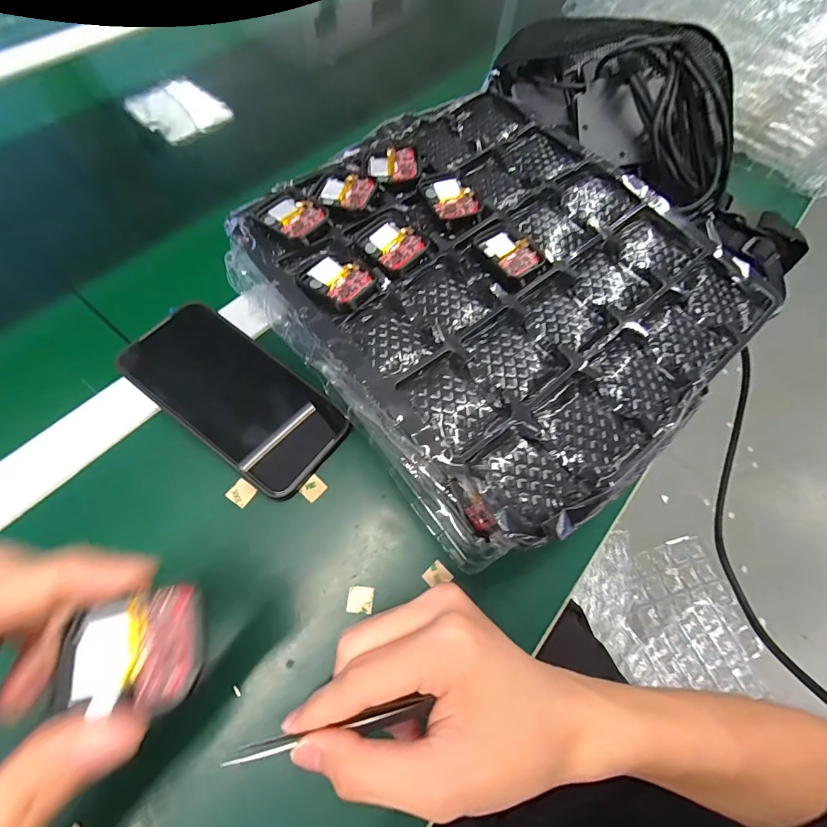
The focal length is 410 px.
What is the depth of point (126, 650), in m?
0.133
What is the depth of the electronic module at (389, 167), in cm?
29.5
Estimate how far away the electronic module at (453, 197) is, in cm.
28.2
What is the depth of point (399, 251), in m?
0.260
